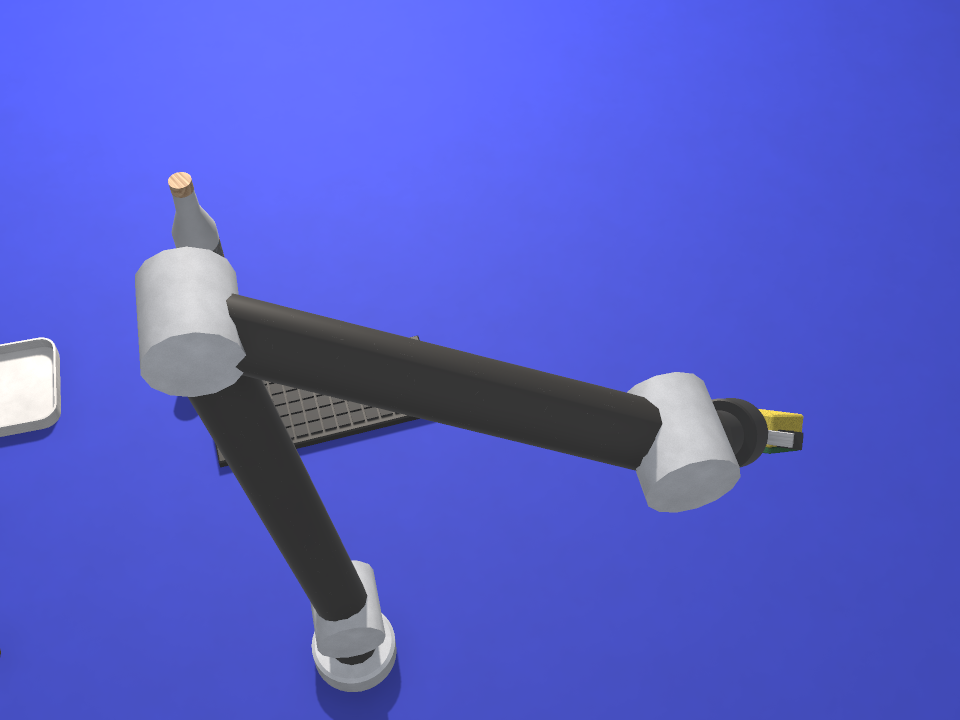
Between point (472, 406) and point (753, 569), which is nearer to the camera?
point (472, 406)

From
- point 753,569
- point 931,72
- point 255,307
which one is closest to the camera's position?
point 255,307

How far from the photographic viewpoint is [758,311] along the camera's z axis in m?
1.660

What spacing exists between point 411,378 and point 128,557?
75.5 cm

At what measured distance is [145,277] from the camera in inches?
32.05

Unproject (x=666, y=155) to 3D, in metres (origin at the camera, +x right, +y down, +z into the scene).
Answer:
(0.300, -0.329, 1.851)

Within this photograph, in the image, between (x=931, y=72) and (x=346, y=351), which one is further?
(x=931, y=72)

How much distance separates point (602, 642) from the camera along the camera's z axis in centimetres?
136.1

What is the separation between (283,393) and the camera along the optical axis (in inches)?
61.11

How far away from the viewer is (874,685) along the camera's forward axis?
1330 millimetres

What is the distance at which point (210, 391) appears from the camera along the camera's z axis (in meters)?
0.830

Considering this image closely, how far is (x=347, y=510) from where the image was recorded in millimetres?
1465

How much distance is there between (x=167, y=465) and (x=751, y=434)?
0.821m

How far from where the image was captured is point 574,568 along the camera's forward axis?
4.652ft

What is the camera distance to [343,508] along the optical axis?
4.814 ft

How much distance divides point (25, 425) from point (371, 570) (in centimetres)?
56.3

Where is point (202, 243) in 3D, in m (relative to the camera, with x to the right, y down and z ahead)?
(-0.374, -0.157, 1.551)

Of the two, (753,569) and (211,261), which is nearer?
(211,261)

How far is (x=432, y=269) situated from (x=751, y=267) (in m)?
0.473

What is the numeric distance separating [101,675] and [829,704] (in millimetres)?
839

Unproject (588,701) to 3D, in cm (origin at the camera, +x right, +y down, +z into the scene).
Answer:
(12.4, 39.1, 131.9)

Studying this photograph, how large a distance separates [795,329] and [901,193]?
34.2cm

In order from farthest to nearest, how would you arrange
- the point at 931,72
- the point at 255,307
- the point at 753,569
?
1. the point at 931,72
2. the point at 753,569
3. the point at 255,307
